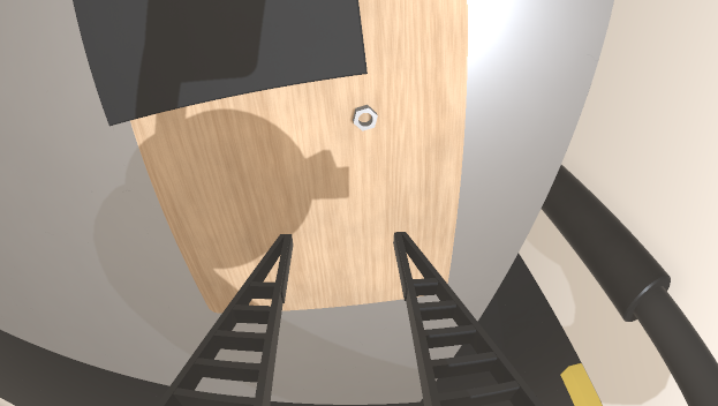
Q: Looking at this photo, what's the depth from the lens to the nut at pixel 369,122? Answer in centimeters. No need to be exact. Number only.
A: 20
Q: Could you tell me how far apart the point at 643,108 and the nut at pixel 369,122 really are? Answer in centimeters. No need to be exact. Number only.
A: 55
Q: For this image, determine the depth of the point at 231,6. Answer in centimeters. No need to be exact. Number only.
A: 10
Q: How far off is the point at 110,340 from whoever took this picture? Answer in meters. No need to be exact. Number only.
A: 0.32
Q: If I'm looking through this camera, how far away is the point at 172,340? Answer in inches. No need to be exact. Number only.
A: 13
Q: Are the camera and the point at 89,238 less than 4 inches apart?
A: no
